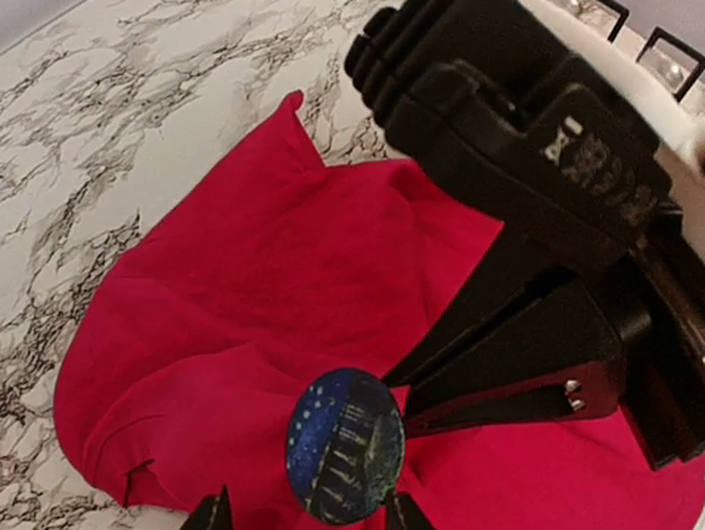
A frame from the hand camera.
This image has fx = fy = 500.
In image coordinates, the gripper lies on the following side of the round blue brooch: left.
Going from the red T-shirt at <249, 291> to the round blue brooch at <345, 446> in camera left/right, up/down and forward/back terms: 4.4 cm right, 2.9 cm down and 18.5 cm back.
